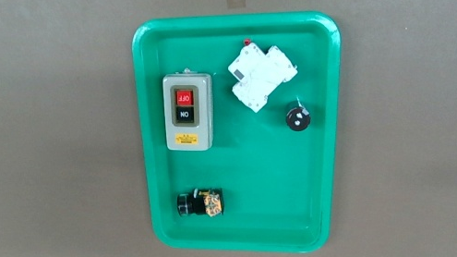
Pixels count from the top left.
Query: Not the length, the width: how wide is the switch box in millimetres?
Result: 61 millimeters
Query: Looking at the green tray, how wide is it in millimetres?
Result: 262 millimeters
Query: What would a ruler say the switch box is, lengthwise in millimetres?
Result: 99 millimeters
